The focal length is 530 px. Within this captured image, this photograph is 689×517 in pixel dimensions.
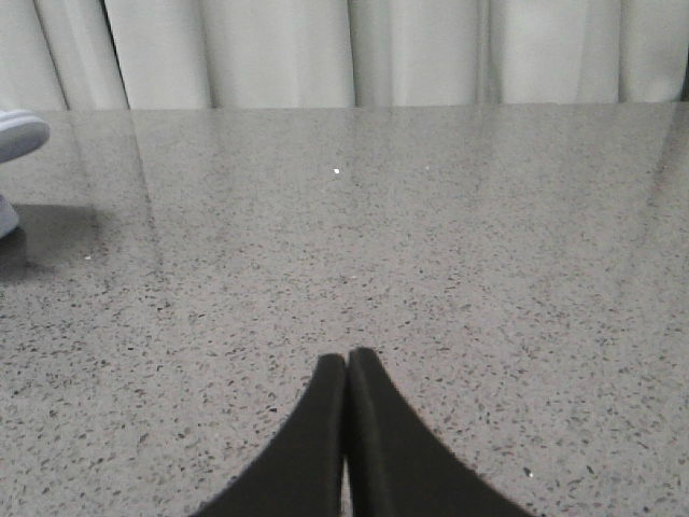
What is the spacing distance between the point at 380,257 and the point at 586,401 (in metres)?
0.133

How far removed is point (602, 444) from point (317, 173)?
0.292m

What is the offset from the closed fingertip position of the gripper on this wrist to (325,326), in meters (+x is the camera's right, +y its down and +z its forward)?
(-0.011, 0.005, 0.128)

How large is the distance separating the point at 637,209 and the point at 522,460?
0.232 meters

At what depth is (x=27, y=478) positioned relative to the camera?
0.177 m

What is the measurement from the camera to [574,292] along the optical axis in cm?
26.3

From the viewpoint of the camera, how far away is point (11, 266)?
304 millimetres

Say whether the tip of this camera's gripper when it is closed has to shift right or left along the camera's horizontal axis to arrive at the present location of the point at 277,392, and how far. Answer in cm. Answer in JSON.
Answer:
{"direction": "left", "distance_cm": 2.9}

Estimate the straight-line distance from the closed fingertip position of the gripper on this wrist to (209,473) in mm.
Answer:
88

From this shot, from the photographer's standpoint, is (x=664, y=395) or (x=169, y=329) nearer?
(x=664, y=395)

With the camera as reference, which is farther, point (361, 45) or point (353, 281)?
point (361, 45)

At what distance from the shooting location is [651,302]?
255 mm

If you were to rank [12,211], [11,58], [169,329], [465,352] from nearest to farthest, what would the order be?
[465,352] < [169,329] < [12,211] < [11,58]

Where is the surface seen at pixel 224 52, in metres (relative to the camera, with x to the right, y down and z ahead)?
(-0.140, -0.219, 0.596)

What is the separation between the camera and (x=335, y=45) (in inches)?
22.81

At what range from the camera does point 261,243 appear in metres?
0.318

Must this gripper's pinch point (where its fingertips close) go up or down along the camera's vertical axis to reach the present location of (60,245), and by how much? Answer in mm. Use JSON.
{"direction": "up", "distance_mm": 33}

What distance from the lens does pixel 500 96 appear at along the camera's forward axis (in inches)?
23.25

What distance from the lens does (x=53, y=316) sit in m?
0.259

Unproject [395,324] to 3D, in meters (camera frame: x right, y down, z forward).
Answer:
(0.022, 0.036, 0.245)

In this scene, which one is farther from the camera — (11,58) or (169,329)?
(11,58)

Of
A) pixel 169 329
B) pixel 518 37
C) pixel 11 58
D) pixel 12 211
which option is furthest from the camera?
pixel 11 58

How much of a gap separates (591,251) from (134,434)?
0.814ft

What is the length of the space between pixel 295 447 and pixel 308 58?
1.853 feet

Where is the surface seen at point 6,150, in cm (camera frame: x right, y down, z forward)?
(-17.9, -5.1, 27.9)

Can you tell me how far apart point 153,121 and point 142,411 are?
43.9 cm

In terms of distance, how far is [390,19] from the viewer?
0.570m
